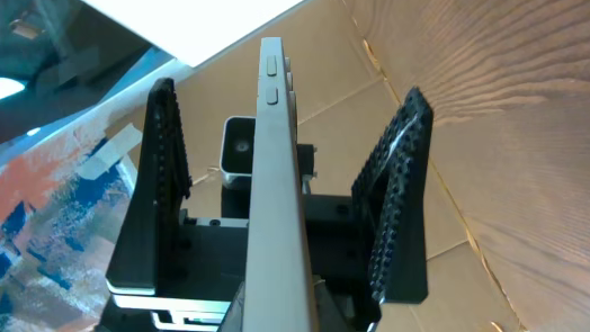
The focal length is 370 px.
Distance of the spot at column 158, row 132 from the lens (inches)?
Somewhere near 4.9 inches.
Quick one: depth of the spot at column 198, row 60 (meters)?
The depth is 0.765 meters.
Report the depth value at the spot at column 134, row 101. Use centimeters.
I'd say 77.9 centimeters.
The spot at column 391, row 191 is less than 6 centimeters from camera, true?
No
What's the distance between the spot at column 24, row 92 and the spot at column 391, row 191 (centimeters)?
84.9 centimeters
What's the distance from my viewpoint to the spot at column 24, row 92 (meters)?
That's 0.720 meters.
